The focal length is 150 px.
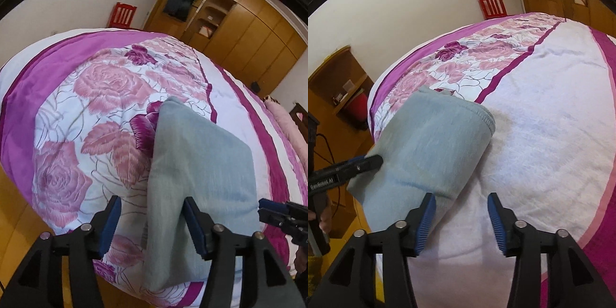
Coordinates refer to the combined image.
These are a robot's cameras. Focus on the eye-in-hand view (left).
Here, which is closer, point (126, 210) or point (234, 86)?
point (126, 210)

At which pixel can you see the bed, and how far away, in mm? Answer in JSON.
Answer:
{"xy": [67, 111], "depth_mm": 153}

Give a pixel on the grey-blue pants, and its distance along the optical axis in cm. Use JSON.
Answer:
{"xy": [195, 170], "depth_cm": 13.5}

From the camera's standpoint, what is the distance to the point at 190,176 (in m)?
0.129

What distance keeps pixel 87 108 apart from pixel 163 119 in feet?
0.319

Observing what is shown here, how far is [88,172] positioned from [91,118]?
0.219ft

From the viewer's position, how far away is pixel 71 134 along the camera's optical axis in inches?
5.93

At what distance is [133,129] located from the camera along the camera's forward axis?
0.596ft

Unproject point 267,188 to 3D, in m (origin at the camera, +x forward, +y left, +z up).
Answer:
(0.250, -0.261, -0.075)

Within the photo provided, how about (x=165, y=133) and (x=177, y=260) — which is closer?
(x=177, y=260)

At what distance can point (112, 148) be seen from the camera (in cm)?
16.6

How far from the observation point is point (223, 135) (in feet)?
0.578

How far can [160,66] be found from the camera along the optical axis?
31.0 centimetres

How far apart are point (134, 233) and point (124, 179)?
63 millimetres

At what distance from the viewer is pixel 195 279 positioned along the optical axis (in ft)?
0.298

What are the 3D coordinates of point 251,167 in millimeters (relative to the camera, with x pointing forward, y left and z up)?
(178, -144, -17)

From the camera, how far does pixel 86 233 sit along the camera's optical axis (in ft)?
0.217

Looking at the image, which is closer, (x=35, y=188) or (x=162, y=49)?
(x=35, y=188)

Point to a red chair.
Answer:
[121,15]

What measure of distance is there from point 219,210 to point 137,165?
0.343 ft
